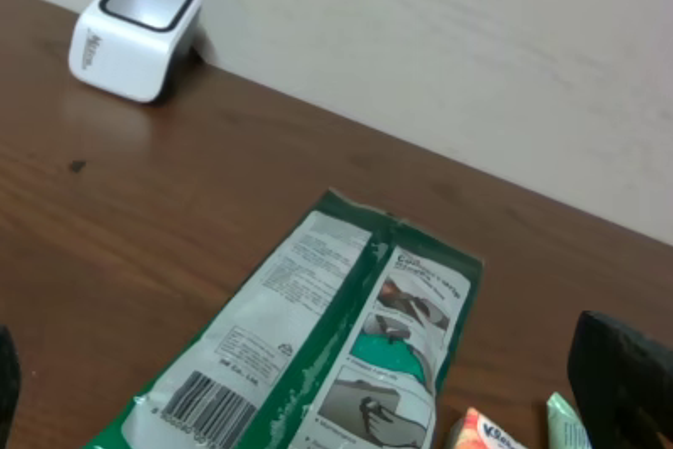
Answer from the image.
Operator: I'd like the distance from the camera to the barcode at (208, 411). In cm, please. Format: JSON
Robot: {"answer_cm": 25.3}
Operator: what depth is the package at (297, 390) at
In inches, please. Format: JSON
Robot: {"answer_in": 10.9}
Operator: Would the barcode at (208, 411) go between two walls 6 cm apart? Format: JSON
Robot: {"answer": true}
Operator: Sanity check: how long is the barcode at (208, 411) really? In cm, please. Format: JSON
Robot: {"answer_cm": 3.6}
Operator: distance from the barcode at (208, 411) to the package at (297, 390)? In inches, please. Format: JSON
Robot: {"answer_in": 1.9}
